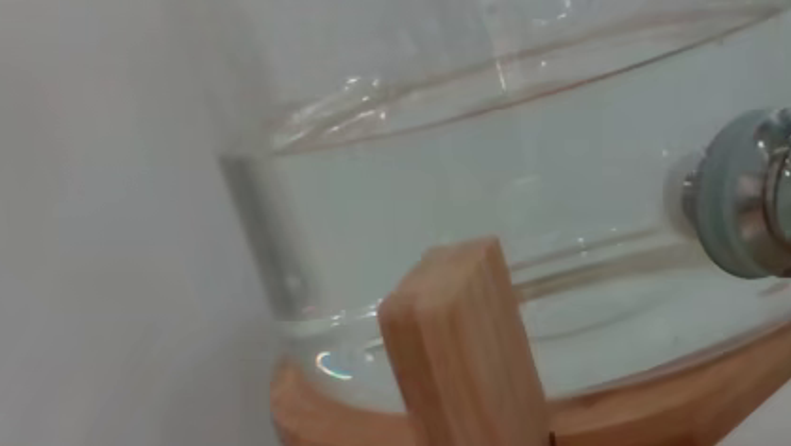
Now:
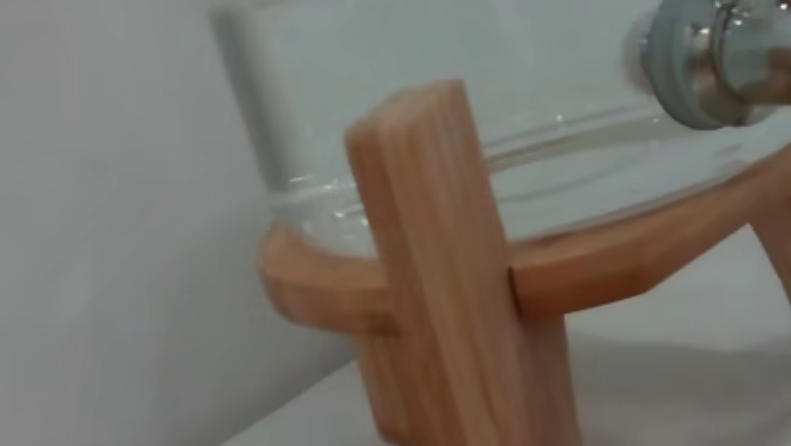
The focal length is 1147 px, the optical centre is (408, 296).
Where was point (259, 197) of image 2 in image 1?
[263, 314]
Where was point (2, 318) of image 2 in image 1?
out of view
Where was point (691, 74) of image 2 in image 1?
[740, 222]
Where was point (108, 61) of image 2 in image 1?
[102, 177]
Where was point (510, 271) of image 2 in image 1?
[552, 436]
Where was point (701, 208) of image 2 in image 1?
[751, 361]
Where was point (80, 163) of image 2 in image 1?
[74, 284]
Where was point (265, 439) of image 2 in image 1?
out of view
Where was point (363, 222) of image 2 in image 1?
[387, 376]
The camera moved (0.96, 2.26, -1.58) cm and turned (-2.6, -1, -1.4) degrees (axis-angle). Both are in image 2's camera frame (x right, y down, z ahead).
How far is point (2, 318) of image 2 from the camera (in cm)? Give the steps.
Match in image 1: out of view, so can't triangulate
Depth ≈ 38.8 cm
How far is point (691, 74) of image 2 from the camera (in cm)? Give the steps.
Match in image 1: (740, 222)
Lens distortion: small
Without the rotation = (740, 222) rotated by (2.6, 1, 1.4) degrees = (765, 177)
Parallax in y = 177 - 74 = 103 px
Pixels from centre = 177 - 296 = -119 px
Depth = (focal length * move down - pixels from centre * move ahead) / parallax = (1147 * 2.26 - (-119) * (-1.58)) / 103 = (2592.22 - 188.02) / 103 = 2404.2 / 103 = 23.3 cm
